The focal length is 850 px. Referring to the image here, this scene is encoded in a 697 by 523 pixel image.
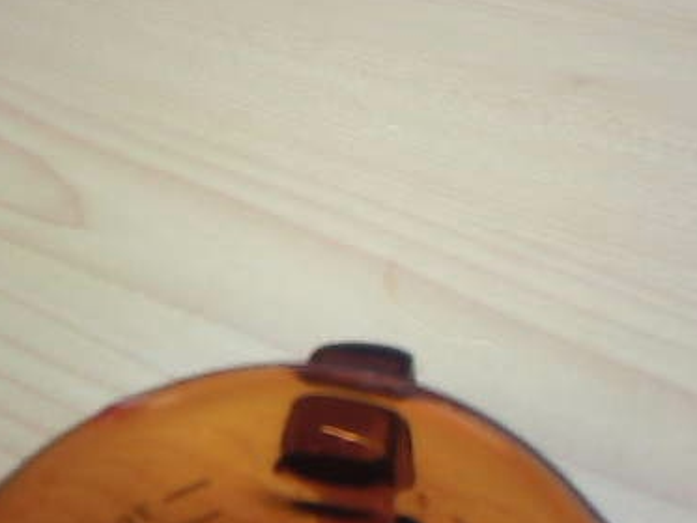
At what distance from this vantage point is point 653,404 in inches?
6.11

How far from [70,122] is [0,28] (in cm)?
6.9

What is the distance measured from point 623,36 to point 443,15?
0.054 metres

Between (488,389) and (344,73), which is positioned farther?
(344,73)

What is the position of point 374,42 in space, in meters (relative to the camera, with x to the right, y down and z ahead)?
(0.008, -0.066, 0.261)

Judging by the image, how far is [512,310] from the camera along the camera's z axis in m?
0.174

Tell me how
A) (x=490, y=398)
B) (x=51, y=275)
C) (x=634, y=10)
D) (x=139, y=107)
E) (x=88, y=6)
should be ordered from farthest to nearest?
(x=88, y=6), (x=634, y=10), (x=139, y=107), (x=51, y=275), (x=490, y=398)

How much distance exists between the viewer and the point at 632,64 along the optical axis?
244 millimetres

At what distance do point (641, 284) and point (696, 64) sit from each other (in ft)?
0.309

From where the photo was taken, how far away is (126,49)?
0.266 meters

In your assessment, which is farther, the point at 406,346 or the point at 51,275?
the point at 51,275

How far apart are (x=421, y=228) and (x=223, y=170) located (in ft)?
0.180

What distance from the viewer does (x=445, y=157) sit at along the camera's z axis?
0.215 m

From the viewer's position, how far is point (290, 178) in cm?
21.2

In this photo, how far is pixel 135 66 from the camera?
10.15 inches

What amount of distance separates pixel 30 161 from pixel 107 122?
24 millimetres

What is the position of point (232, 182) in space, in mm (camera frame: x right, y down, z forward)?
(-29, -20, 212)

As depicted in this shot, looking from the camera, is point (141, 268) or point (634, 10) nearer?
point (141, 268)

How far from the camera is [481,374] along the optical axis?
0.532ft

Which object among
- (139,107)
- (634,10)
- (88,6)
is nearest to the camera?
(139,107)

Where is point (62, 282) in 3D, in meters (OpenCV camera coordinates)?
(-0.063, 0.005, 0.187)

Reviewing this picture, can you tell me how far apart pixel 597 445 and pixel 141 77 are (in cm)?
17.1

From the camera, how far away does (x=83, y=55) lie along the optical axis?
0.868 ft
